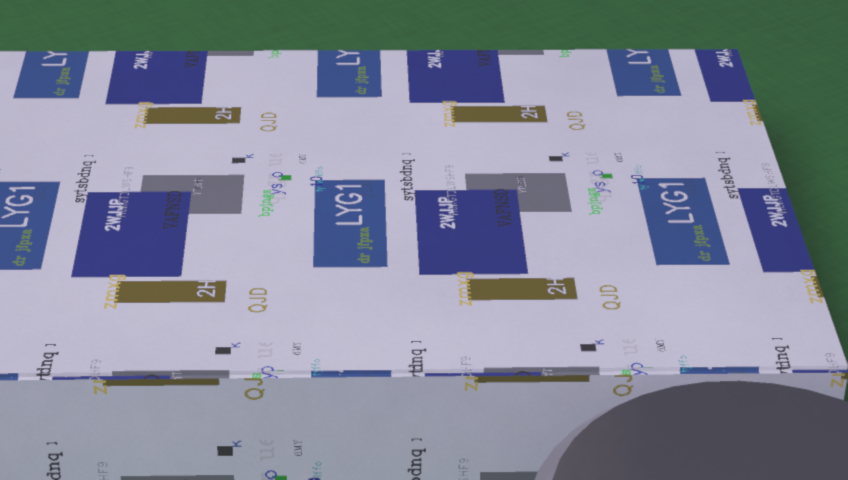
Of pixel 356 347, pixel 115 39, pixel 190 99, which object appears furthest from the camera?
pixel 115 39

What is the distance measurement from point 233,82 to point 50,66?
4.7 centimetres

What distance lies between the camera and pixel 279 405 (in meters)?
0.401

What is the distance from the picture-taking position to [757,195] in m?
0.454

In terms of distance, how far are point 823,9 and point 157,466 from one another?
11.32 inches

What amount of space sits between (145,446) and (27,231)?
0.062 metres

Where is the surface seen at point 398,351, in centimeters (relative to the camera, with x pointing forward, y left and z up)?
(40.3, 0.5, -2.2)

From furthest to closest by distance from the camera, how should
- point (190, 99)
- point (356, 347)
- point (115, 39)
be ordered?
1. point (115, 39)
2. point (190, 99)
3. point (356, 347)

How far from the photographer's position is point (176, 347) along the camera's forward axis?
1.322 feet

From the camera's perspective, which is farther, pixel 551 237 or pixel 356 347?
pixel 551 237

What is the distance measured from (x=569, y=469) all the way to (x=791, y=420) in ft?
0.151

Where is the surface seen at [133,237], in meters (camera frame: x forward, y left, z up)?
(0.436, 0.063, 0.001)

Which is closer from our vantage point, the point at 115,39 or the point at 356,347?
the point at 356,347

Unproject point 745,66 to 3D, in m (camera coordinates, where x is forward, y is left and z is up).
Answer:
(0.574, -0.092, 0.050)

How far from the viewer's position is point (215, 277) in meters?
0.424

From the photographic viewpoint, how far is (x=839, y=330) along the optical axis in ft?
1.534

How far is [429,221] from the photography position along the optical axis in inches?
17.45

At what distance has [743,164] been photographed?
0.465m

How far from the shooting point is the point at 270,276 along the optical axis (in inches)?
16.71

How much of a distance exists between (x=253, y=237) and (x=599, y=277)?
76 millimetres

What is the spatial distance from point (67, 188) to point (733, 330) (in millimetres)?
153

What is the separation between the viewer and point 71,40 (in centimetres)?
58.1
